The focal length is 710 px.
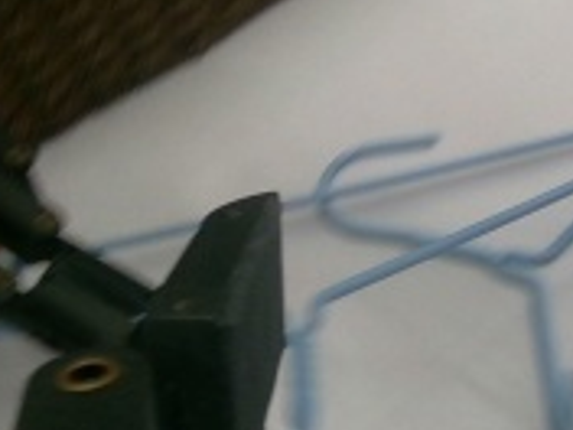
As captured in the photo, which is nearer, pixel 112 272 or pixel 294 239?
pixel 112 272

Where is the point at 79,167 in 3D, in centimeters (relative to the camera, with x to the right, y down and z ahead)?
(-9.4, -2.2, 34.2)

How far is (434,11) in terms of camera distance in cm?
35.8

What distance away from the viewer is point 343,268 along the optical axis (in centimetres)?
27.7

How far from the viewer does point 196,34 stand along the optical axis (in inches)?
14.39

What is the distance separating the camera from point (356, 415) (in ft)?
0.79

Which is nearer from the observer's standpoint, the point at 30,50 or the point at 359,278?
the point at 359,278

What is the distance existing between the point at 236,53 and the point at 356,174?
0.11m

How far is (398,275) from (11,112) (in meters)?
0.19

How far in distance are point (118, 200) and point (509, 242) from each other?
0.17 meters

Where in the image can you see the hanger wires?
(538, 203)

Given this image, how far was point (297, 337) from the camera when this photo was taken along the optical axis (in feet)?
0.86

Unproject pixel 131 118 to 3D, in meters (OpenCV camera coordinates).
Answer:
(-0.073, -0.046, 0.354)

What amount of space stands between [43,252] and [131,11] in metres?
0.16

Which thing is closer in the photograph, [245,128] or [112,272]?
[112,272]

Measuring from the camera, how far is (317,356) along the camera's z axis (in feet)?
0.84

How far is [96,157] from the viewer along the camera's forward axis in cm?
34.3

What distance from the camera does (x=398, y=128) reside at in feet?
1.03
